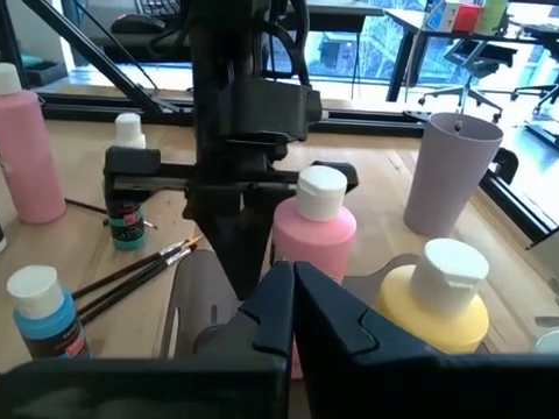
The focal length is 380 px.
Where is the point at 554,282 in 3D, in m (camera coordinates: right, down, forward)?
(0.199, 0.053, 0.280)

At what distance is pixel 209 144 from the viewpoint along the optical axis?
0.838 ft

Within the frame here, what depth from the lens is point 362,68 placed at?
3416mm

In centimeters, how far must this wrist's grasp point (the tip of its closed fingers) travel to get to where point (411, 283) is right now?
9.1

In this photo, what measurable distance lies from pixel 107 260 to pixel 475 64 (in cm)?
354.7

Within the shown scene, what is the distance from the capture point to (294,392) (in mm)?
282

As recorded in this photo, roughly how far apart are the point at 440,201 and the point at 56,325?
1.274 feet

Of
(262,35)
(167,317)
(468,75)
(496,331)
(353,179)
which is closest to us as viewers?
(262,35)

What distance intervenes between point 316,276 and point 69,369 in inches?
2.58

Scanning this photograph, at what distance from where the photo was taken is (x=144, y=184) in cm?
24.7

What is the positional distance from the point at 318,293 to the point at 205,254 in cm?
32.5

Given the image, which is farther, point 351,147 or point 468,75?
point 468,75

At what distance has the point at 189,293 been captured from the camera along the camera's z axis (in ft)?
1.148

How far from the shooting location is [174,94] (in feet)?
2.416

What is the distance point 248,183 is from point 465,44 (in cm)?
346.0

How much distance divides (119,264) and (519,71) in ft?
13.994

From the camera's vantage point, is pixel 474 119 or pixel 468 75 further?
pixel 468 75

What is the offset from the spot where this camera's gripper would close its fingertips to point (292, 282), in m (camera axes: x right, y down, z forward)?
(-0.002, -0.002, -0.022)

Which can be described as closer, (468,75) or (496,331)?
(496,331)

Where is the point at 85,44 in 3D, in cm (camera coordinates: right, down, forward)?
(-29.7, -25.3, 56.2)

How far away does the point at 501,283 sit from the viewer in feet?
1.331

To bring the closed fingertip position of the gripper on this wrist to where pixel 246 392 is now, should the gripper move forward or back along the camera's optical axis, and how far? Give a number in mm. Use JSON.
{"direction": "back", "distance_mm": 75}

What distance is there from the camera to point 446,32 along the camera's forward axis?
2.062 m

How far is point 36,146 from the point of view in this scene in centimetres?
36.2

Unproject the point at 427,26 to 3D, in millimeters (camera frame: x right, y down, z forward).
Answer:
(821, -1018, 2122)

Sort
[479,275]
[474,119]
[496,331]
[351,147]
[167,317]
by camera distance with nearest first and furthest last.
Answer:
[479,275]
[167,317]
[496,331]
[474,119]
[351,147]

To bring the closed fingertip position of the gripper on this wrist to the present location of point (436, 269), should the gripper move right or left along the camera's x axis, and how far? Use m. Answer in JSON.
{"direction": "right", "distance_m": 0.060}
